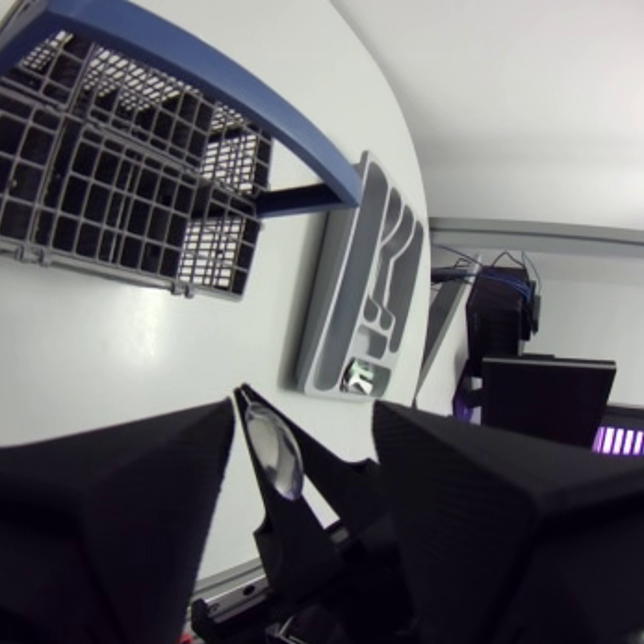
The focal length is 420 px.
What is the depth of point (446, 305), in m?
1.363
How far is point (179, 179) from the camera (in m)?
0.245
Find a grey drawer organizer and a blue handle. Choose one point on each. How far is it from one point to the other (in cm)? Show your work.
Grey drawer organizer: pixel (372, 247), depth: about 63.5 cm
Blue handle: pixel (112, 21), depth: about 10.4 cm
Difference in the image plane: about 16.7 cm
Depth difference = 63.5 - 10.4 = 53.1 cm
Straight-line distance = sqrt(difference in the image plane^2 + depth difference^2) = sqrt(16.7^2 + 53.1^2) = 55.7 cm
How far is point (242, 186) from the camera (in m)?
0.305
